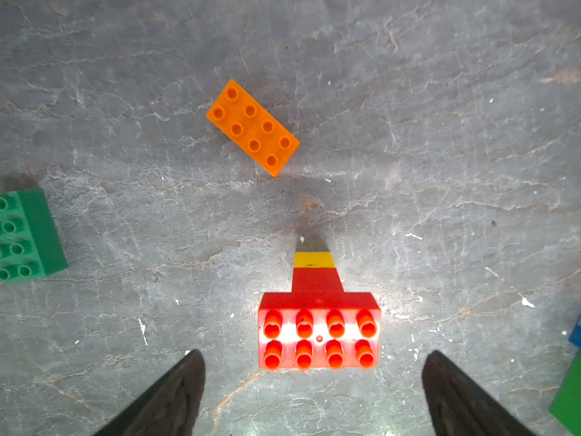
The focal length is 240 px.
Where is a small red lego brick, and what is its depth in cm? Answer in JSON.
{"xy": [319, 324], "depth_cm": 12.5}
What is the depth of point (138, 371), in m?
0.226
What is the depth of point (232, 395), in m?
0.236
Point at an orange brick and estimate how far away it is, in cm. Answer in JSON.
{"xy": [236, 114], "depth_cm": 17.7}
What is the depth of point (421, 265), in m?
0.225
